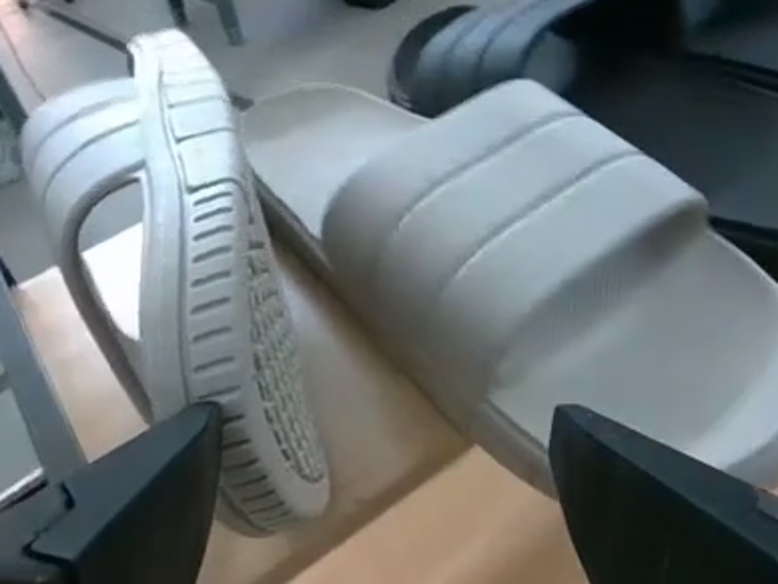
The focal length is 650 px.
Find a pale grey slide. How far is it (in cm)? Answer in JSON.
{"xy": [520, 251], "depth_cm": 17.3}
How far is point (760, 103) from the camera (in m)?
0.251
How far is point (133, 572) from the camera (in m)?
0.072
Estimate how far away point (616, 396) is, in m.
0.171
